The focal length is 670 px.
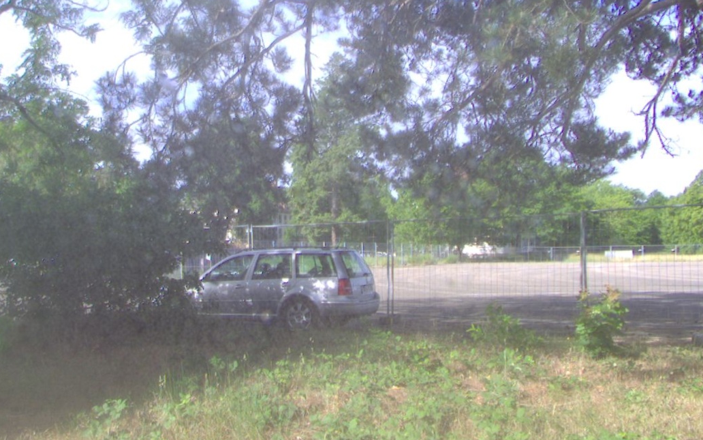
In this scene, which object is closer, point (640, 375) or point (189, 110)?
point (640, 375)

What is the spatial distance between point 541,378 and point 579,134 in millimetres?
6548

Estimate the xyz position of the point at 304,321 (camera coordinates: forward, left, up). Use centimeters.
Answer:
(1119, 80, -164)

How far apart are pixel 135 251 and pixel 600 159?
317 inches

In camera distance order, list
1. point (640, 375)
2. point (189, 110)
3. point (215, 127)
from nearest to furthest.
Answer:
point (640, 375) → point (215, 127) → point (189, 110)

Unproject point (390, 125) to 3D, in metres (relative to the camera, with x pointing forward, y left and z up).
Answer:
(12.15, -0.64, 1.59)

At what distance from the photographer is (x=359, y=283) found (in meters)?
11.3

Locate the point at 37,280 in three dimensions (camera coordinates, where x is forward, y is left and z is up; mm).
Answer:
(7718, 3844, -709)

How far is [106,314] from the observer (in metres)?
9.01

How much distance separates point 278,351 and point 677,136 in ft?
21.8

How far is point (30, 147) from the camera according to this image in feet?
39.6

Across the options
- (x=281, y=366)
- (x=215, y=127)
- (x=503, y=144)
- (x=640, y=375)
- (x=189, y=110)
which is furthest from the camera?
(x=503, y=144)

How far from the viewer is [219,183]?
8.55 m

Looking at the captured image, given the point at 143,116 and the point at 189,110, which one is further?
the point at 189,110

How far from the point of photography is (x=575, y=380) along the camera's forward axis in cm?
603

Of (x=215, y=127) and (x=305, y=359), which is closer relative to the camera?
(x=305, y=359)

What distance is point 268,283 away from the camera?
11.5 metres

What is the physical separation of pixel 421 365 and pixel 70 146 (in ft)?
22.9

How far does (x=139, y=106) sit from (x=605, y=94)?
8.05m

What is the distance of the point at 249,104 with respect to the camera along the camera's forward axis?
902 centimetres

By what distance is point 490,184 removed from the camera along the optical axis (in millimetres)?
12332

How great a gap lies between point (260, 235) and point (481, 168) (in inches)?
206

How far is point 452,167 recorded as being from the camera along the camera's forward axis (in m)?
12.3
